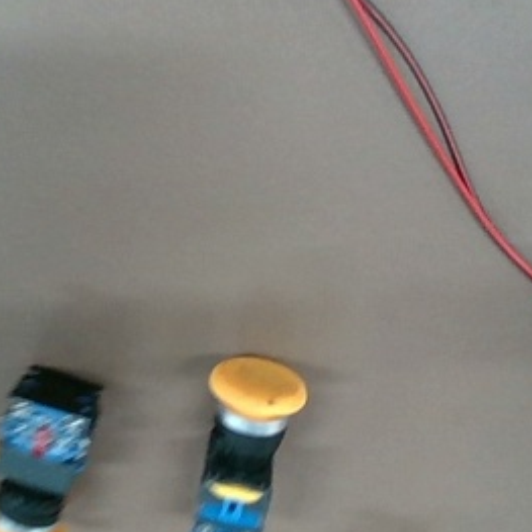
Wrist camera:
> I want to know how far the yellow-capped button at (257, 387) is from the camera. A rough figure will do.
about 30 centimeters
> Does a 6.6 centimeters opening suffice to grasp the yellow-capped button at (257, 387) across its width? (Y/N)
Y
